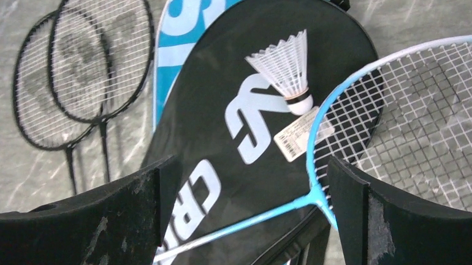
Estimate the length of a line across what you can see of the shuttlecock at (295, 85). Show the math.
Physical size: about 7.5 cm
Edges: (276, 45), (308, 111)
Size in the image = sqrt((308 - 276)^2 + (111 - 45)^2) = 73 px
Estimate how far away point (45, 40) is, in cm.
44.9
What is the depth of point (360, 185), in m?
0.098
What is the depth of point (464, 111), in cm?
24.4
